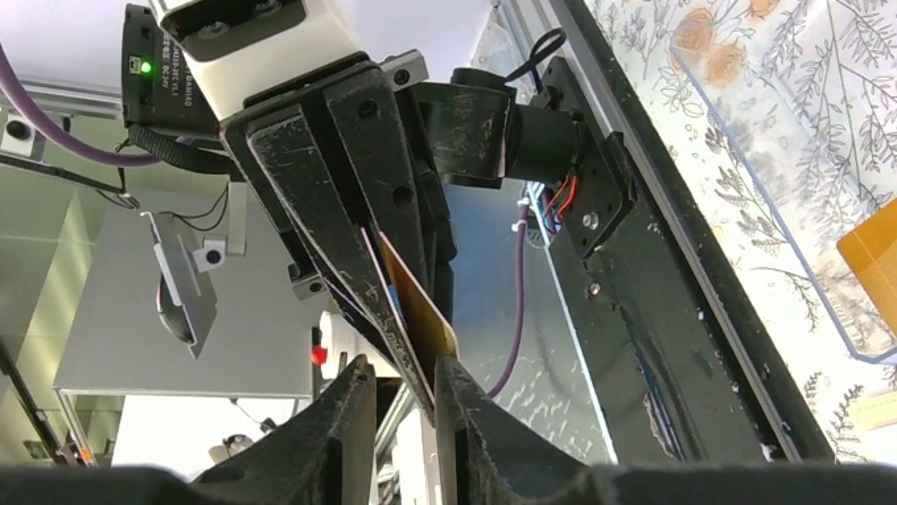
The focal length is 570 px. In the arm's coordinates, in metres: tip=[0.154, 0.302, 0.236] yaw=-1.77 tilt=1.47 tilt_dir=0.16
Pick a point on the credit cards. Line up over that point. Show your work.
Credit cards: at (422, 312)
Where the gripper would land: right of the image
Offset right in the image ≈ -0.045 m
Offset up in the image ≈ 0.028 m
Image right, in the arm's axes = (cos(yaw), sin(yaw)) = (cos(-1.77), sin(-1.77)) = (-0.198, -0.980)
Image up, in the arm's axes = (-sin(yaw), cos(yaw)) = (0.980, -0.198)
Move = offset right × image right + offset up × image up = -0.045 × (-0.198, -0.980) + 0.028 × (0.980, -0.198) = (0.036, 0.039) m
Target = tip + move = (0.154, 0.302) + (0.036, 0.039) = (0.190, 0.341) m
Distance to move = √(0.036² + 0.039²) = 0.053 m
Already lined up (within 0.02 m)? 0.053 ≥ 0.02, so no
